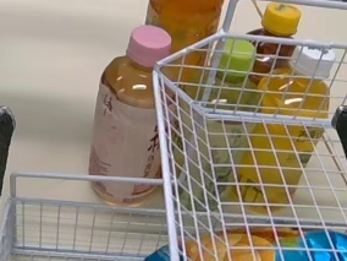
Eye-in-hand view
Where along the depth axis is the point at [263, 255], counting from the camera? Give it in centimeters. Approximately 26.9cm.
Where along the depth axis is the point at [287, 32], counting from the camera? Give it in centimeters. Approximately 39.1cm.
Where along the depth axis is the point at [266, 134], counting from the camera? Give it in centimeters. Approximately 34.3cm.
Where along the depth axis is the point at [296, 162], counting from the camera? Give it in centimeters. Approximately 37.4cm.
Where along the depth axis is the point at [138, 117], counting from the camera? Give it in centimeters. Approximately 33.7cm.
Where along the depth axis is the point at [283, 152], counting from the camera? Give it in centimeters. Approximately 36.3cm.
